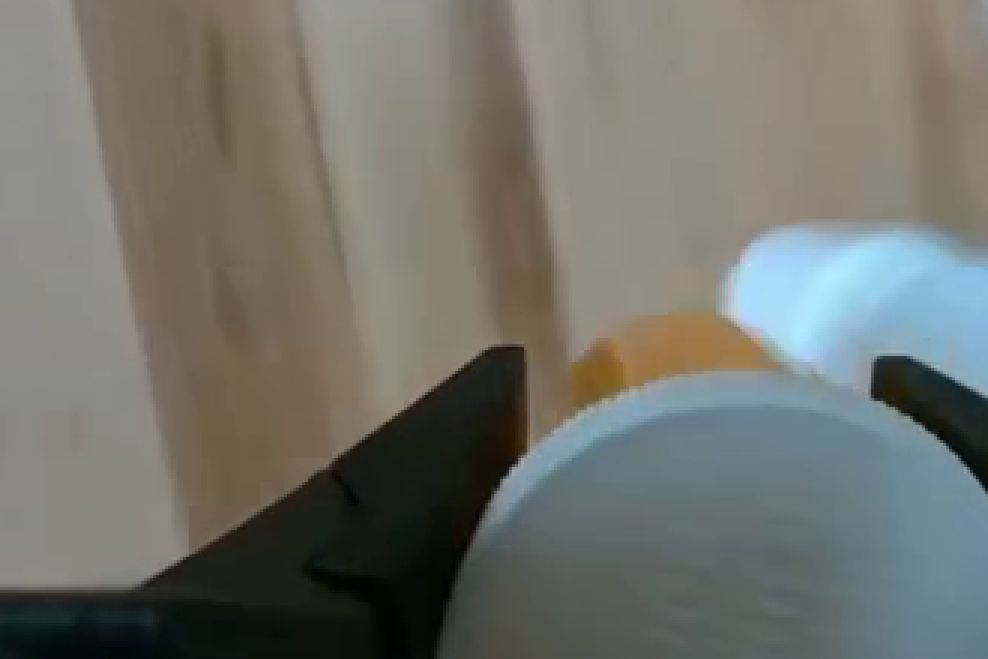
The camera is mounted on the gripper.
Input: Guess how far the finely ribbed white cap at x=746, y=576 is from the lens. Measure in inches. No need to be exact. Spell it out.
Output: Three inches.
